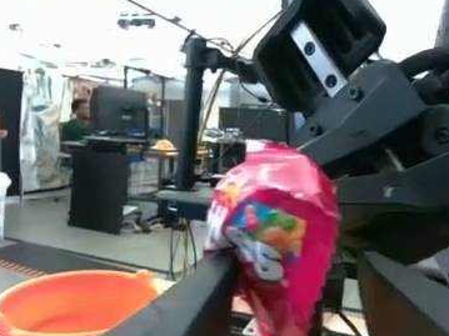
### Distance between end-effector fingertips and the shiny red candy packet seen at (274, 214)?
The fingertips are 1.9 centimeters from the shiny red candy packet seen at (274, 214).

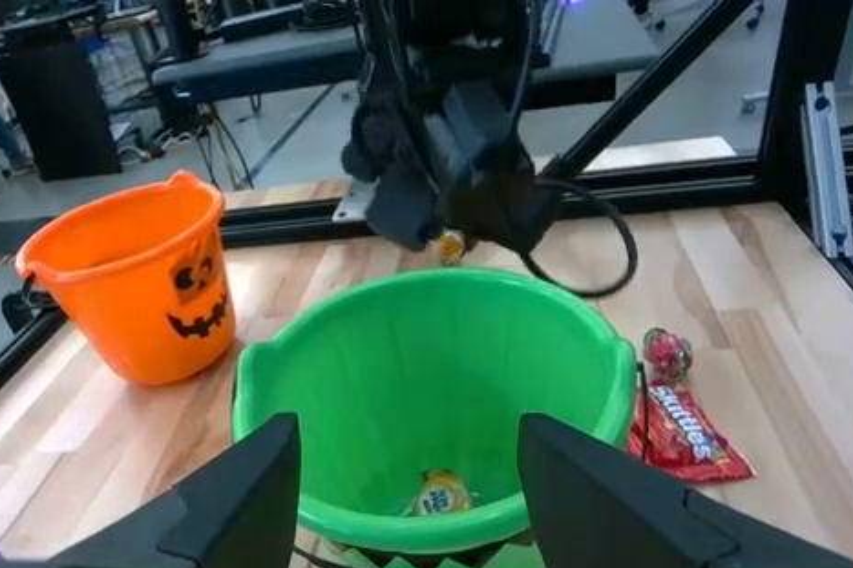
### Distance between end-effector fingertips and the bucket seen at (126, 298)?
The fingertips are 37.2 centimeters from the bucket seen at (126, 298).

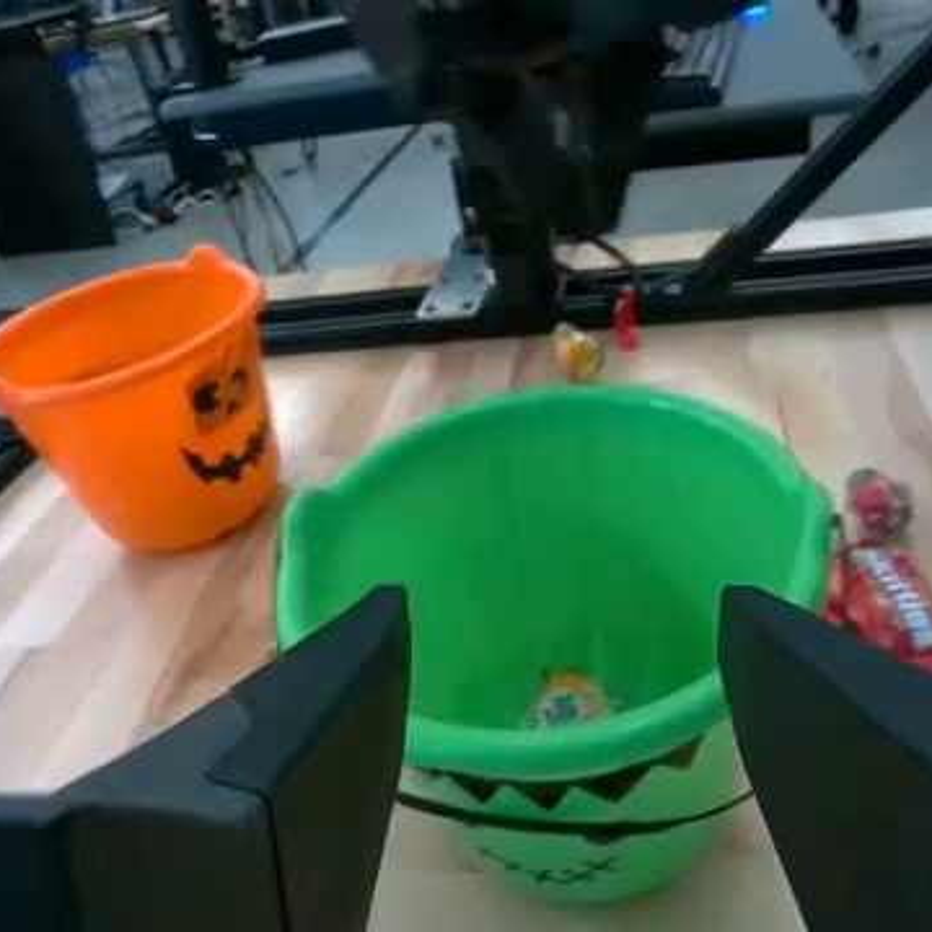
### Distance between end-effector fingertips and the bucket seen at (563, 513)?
The fingertips are 23.4 centimeters from the bucket seen at (563, 513).

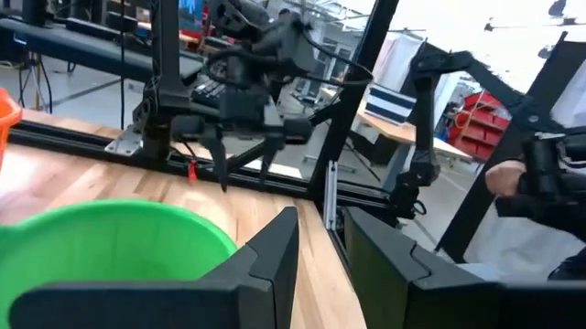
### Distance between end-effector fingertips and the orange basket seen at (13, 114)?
The fingertips are 41.9 centimeters from the orange basket seen at (13, 114).

